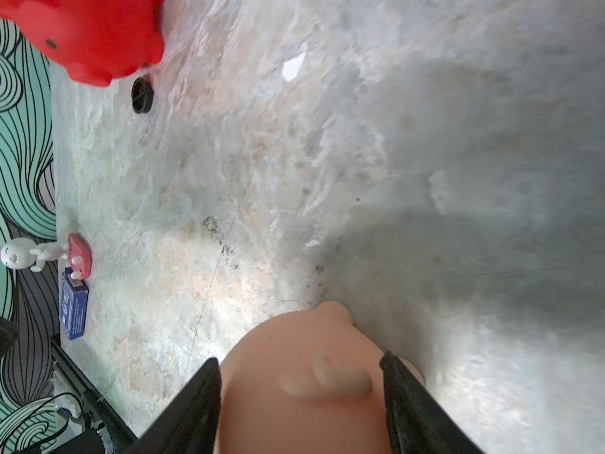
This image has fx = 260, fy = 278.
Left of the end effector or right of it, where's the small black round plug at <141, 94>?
Left.
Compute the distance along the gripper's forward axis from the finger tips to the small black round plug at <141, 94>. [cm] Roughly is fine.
24 cm.
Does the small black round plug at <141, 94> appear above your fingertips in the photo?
Yes.
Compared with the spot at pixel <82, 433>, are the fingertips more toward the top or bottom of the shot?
Top.
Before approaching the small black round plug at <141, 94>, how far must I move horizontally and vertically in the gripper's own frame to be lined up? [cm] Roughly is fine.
Left: 17 cm; up: 8 cm.
